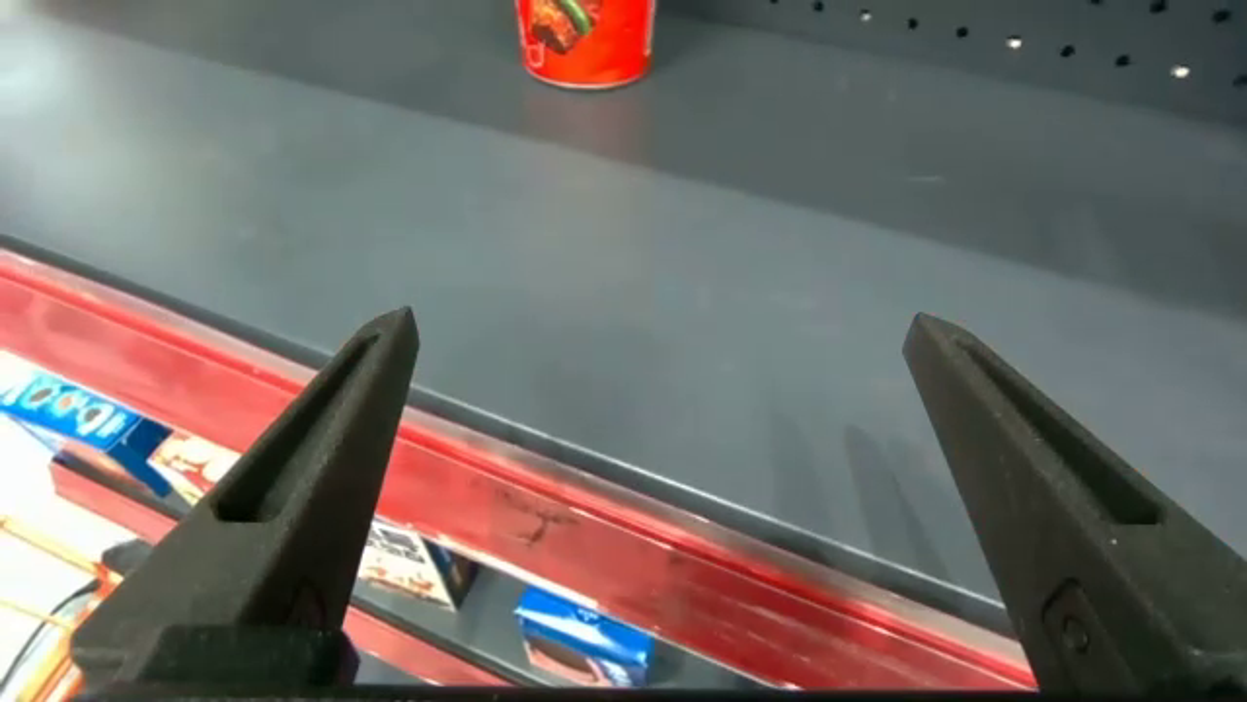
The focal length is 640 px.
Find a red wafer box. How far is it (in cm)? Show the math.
Position in the image: (587, 47)
Edge pixels: (523, 44), (649, 44)
Span in pixels = 649 - 523 = 126 px
True span ~ 6.7 cm
Depth = focal length * true span / span in pixels = 640 * 6.7 / 126 = 34.0 cm
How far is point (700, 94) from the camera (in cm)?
33.9
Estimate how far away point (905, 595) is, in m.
0.169
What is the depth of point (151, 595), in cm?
6.6
